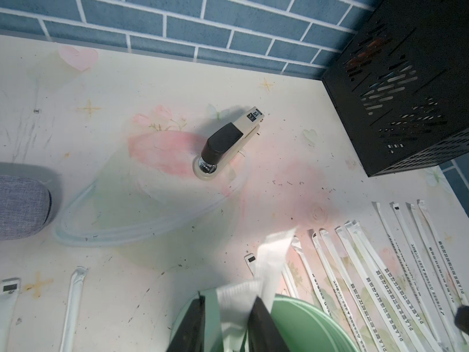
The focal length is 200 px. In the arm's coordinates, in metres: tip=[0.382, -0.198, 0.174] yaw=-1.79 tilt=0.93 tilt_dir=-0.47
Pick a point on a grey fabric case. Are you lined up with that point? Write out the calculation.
Grey fabric case: at (1, 207)
Going straight down, the gripper lands at: (226, 300)
Offset right in the image ~ -0.179 m
Offset up in the image ~ 0.069 m
Image right, in the arm's axes = (cos(yaw), sin(yaw)) = (cos(-1.79), sin(-1.79)) = (-0.217, -0.976)
Image up, in the arm's axes = (-sin(yaw), cos(yaw)) = (0.976, -0.217)
Move = offset right * image right + offset up * image up = -0.179 * (-0.217, -0.976) + 0.069 * (0.976, -0.217) = (0.106, 0.160) m
New position = tip + move = (0.382, -0.198) + (0.106, 0.160) = (0.488, -0.038) m
Distance to move = sqrt(0.106**2 + 0.160**2) = 0.192 m
Lined up (within 0.02 m)? 0.192 >= 0.02, so no
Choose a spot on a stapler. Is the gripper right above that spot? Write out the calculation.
Stapler: at (223, 144)
Going straight down, the gripper lands at: (226, 300)
Offset right in the image ~ 0.030 m
Offset up in the image ~ 0.159 m
Image right, in the arm's axes = (cos(yaw), sin(yaw)) = (cos(-1.79), sin(-1.79)) = (-0.217, -0.976)
Image up, in the arm's axes = (-sin(yaw), cos(yaw)) = (0.976, -0.217)
Move = offset right * image right + offset up * image up = 0.030 * (-0.217, -0.976) + 0.159 * (0.976, -0.217) = (0.149, -0.064) m
New position = tip + move = (0.382, -0.198) + (0.149, -0.064) = (0.531, -0.262) m
Distance to move = sqrt(0.149**2 + (-0.064)**2) = 0.162 m
Lined up (within 0.02 m)? 0.162 >= 0.02, so no
